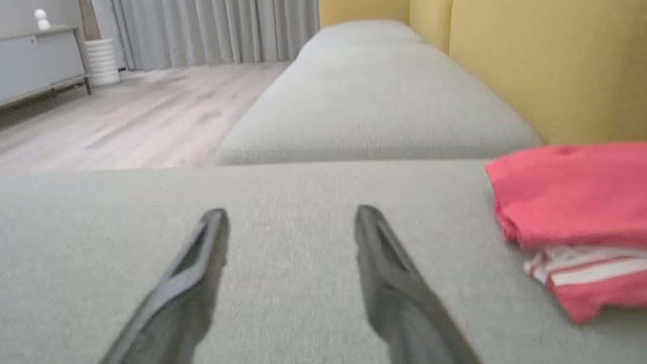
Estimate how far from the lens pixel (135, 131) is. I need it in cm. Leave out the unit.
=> 194.7
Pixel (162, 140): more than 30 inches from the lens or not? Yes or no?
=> yes
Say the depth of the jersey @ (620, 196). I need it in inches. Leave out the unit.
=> 11.3
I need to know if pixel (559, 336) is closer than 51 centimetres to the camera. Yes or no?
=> yes
